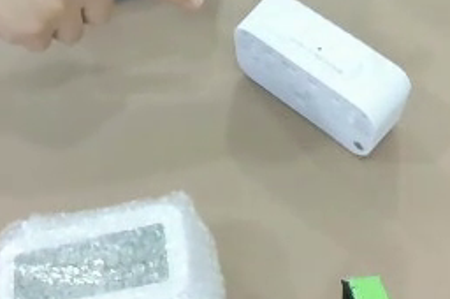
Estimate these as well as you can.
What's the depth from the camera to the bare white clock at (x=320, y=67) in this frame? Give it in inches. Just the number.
17.6
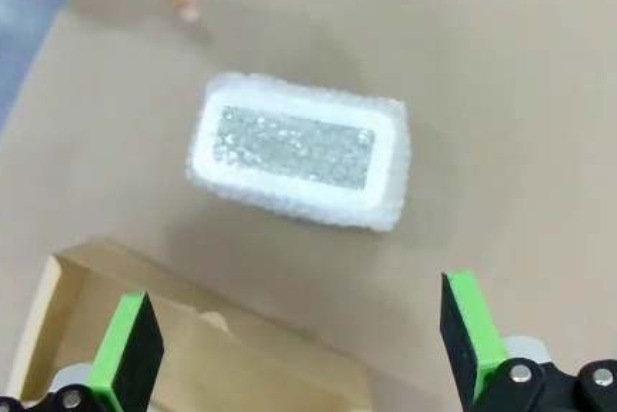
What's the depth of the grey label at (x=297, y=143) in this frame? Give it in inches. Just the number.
13.7
